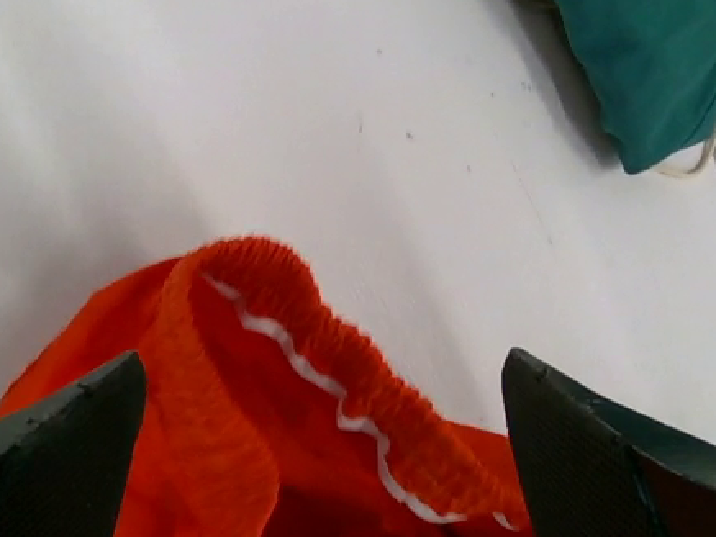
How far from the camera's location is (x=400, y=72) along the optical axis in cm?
39.5

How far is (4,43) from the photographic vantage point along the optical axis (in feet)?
0.928

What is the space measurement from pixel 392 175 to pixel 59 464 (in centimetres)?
30.5

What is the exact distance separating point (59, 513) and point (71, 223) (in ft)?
0.712

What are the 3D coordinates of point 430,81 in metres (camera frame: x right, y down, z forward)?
(0.044, -0.118, 0.406)

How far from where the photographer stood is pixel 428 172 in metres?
0.398

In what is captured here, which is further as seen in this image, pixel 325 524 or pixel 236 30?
pixel 236 30

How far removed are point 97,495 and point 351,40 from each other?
321mm

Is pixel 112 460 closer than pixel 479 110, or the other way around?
pixel 112 460

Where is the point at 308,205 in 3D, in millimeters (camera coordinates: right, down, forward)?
(-28, -35, 353)

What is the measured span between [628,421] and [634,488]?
0.017 metres

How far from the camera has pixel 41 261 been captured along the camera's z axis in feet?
0.922

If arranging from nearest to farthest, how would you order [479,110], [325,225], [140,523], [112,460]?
1. [112,460]
2. [140,523]
3. [325,225]
4. [479,110]

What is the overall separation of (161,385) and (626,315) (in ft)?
1.242

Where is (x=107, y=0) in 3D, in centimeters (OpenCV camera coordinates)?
(-12.3, -13.1, 30.9)

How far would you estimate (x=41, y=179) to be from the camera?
28.5 cm

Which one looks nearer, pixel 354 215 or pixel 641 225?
pixel 354 215

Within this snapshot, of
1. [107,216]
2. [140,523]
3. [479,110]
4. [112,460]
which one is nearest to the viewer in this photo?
[112,460]

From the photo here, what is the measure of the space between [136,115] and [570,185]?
0.984 feet

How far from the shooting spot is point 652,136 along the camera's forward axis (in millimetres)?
438

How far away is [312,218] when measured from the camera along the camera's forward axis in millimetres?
353

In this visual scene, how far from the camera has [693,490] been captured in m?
0.072

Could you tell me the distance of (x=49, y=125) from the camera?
11.38 inches
